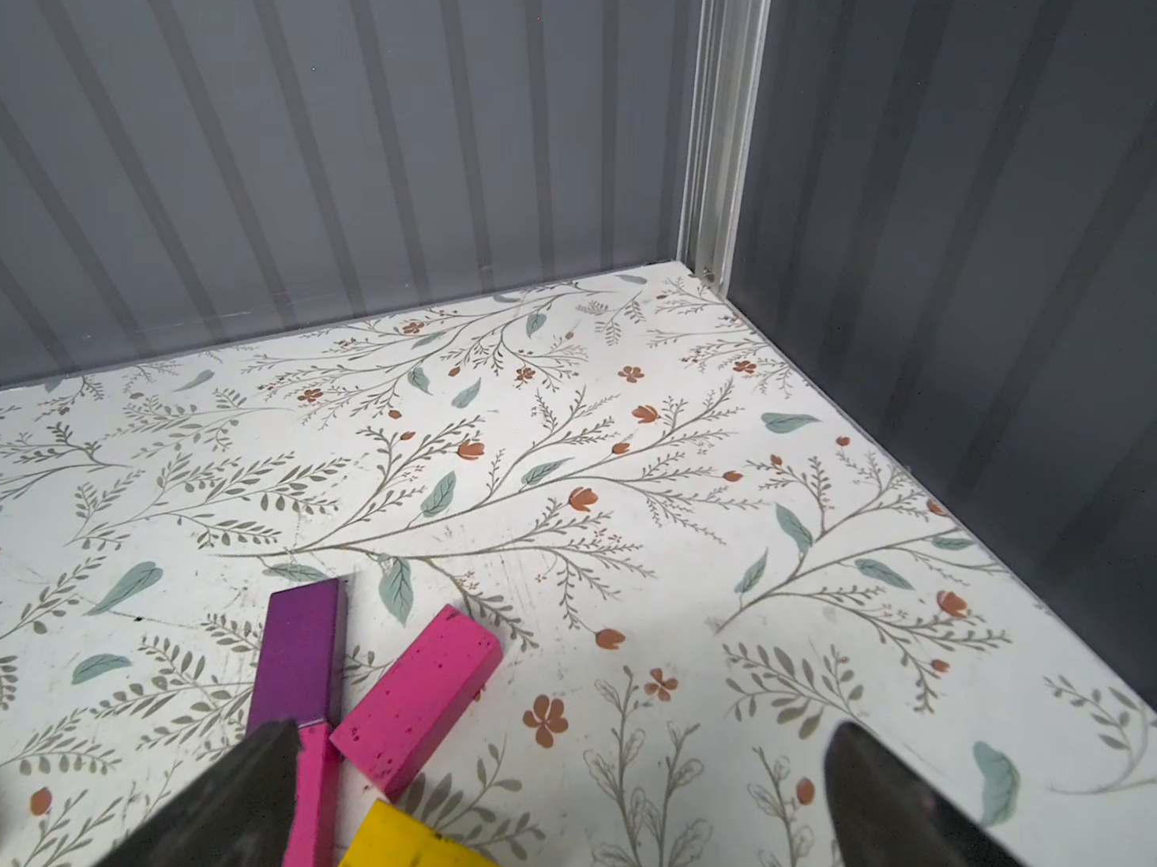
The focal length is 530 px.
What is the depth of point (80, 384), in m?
0.377
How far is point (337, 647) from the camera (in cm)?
21.4
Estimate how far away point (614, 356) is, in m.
0.372
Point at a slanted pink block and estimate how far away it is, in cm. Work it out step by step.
Pixel: (396, 726)
Endpoints: (389, 669), (452, 726)
Size in the image = sqrt((452 - 389)**2 + (726 - 669)**2) = 85 px
True size ~ 3.1 cm
Depth = focal length * true size / size in the image = 530 * 3.1 / 85 = 19.3 cm
